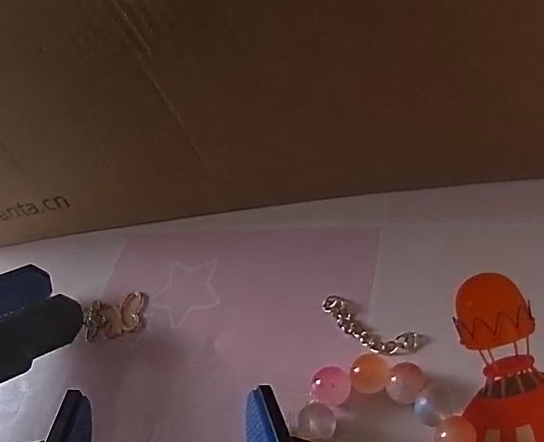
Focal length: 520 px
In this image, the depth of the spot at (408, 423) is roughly 11.4cm.
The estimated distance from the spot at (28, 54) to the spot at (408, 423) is 13.9cm.
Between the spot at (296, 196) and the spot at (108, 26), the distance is 7.9cm.
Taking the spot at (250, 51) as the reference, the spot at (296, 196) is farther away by 4.3cm.
